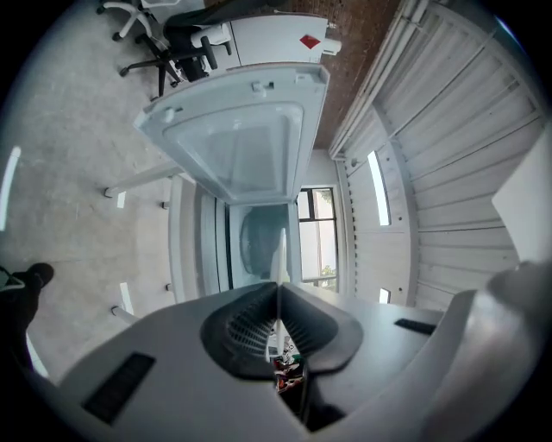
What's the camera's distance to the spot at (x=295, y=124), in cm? 13.6 cm
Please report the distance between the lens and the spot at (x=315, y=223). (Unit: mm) 3332 mm
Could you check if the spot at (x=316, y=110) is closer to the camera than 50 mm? No
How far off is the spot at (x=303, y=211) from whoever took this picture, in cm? 333.2 cm
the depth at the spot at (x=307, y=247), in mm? 3289 mm
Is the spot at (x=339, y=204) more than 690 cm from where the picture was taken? No
